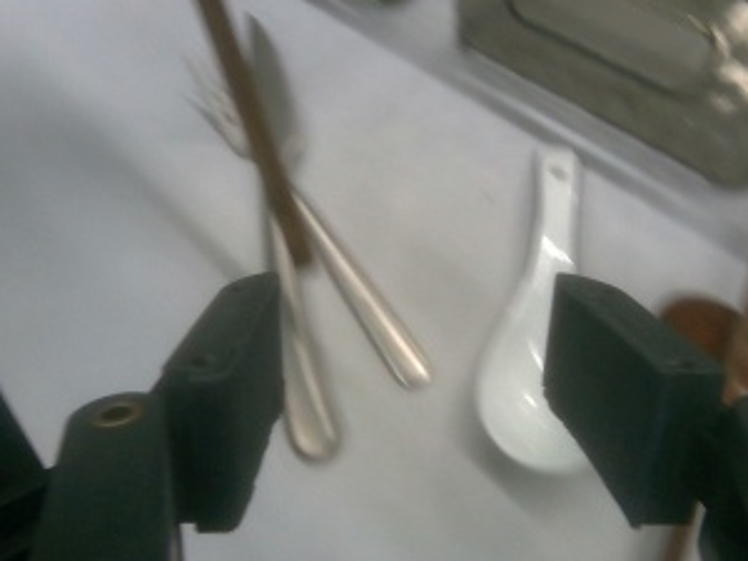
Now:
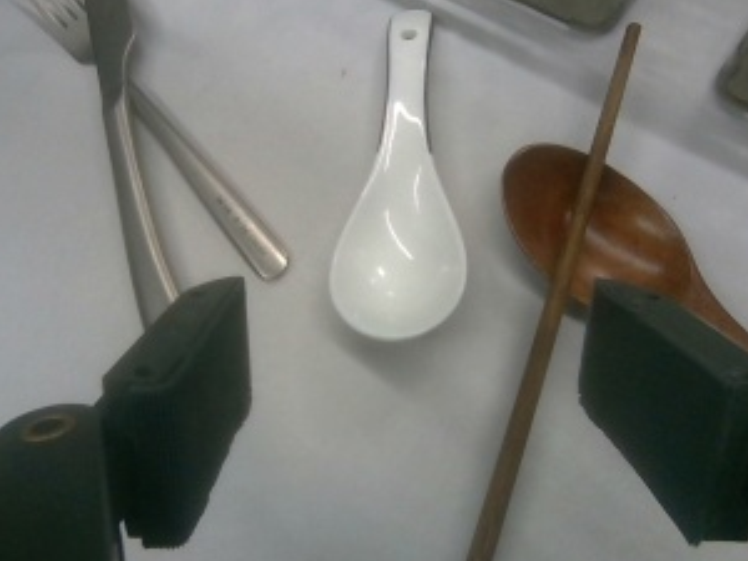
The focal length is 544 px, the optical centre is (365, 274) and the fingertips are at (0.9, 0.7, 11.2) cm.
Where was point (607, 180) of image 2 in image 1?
out of view
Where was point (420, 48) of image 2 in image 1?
[568, 186]
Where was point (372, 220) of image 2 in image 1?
[518, 344]
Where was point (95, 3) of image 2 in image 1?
[259, 101]
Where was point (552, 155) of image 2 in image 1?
[703, 307]
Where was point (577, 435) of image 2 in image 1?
out of view
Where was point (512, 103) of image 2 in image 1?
[653, 247]
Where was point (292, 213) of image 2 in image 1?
[434, 324]
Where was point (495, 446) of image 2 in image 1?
out of view
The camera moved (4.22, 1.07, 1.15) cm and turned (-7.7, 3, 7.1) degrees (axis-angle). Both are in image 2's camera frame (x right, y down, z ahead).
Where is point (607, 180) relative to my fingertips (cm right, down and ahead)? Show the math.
Match in image 1: out of view, so can't triangulate
Depth ≈ 16.7 cm
Right of the camera = (x - centre x) * depth / focal length = (607 - 365) * 16.7 / 544 = 7.4 cm
Down from the camera = (y - centre y) * depth / focal length = (180 - 274) * 16.7 / 544 = -2.9 cm
From the fingertips = (right, down, depth) - fingertips = (7.4, -2.9, 16.7) - (0.9, 0.7, 11.2) = (6.5, -3.6, 5.5) cm
Between the fingers? no
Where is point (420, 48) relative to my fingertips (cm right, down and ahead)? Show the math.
Match in image 1: (568, 186)
Lens distortion: small
Without the rotation = (568, 186) rotated by (7.7, -3, -7.1) degrees = (525, 88)
Disparity in x = 525 - 420 = 105 px
Pixels from centre = 525 - 365 = 160 px
Depth = (focal length * move right - pixels from centre * move ahead) / disparity = (544 * 4.22 - 160 * 1.15) / 105 = (2295.68 - 184) / 105 = 2111.68 / 105 = 20.1 cm
Right of the camera = (x - centre x) * depth / focal length = (420 - 365) * 20.1 / 544 = 2.0 cm
Down from the camera = (y - centre y) * depth / focal length = (48 - 274) * 20.1 / 544 = -8.4 cm
From the fingertips = (right, down, depth) - fingertips = (2.0, -8.4, 20.1) - (0.9, 0.7, 11.2) = (1.1, -9.1, 8.9) cm
Between the fingers? no
